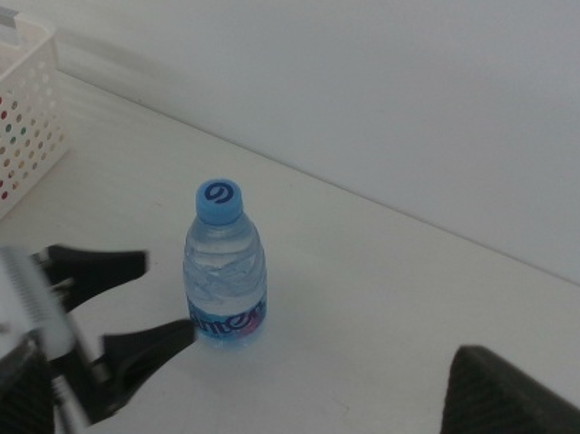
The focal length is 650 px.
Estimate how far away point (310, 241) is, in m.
0.62
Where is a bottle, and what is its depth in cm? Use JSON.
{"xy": [225, 274], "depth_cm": 46.8}
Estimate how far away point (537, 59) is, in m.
0.45
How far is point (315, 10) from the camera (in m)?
0.53
